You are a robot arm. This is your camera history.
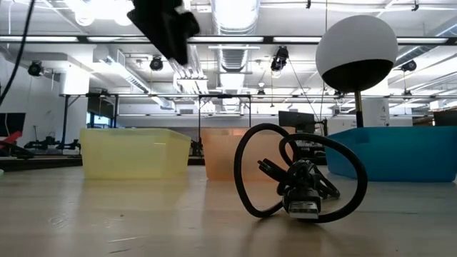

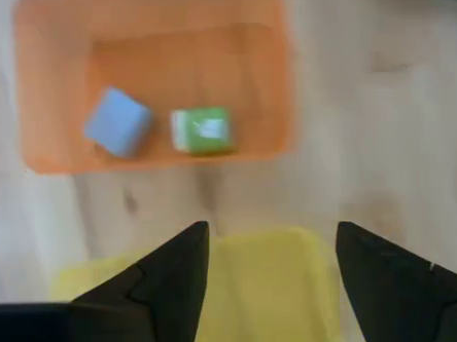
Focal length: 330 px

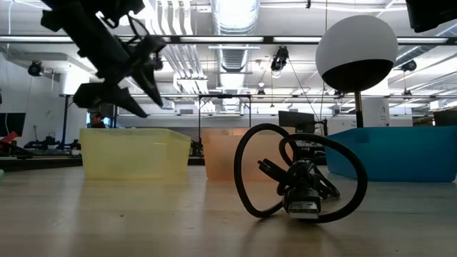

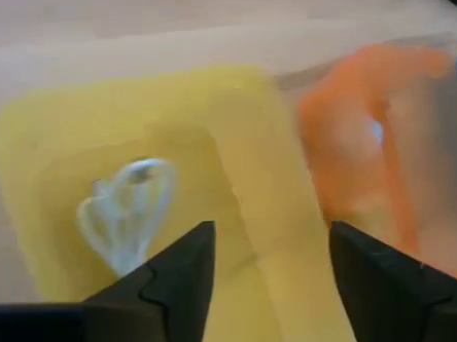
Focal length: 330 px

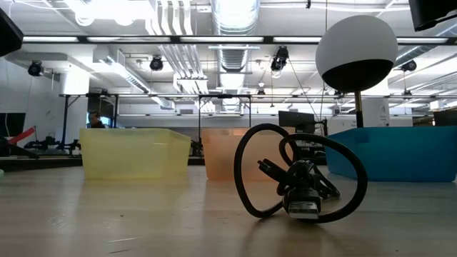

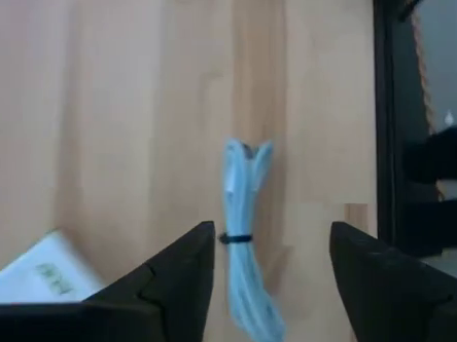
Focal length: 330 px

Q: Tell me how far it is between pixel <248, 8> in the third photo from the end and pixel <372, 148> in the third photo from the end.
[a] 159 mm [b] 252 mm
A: a
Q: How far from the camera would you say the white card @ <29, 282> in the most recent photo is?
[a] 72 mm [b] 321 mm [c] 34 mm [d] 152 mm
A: d
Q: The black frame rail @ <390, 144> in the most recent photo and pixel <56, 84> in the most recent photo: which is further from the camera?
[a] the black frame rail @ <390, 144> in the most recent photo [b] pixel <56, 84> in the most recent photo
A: a
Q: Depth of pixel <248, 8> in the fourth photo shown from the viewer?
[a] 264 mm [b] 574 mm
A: a
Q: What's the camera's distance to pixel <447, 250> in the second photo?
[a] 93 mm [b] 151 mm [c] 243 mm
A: c
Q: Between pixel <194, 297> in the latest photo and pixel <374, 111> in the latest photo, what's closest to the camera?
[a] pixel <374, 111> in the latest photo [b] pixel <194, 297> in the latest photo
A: b
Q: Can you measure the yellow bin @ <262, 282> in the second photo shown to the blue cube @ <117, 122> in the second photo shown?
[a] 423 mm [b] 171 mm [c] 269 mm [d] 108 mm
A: b
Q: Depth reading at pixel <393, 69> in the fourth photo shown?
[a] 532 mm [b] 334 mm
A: b
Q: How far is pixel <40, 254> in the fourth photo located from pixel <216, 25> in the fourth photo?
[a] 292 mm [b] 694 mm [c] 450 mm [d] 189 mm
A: d
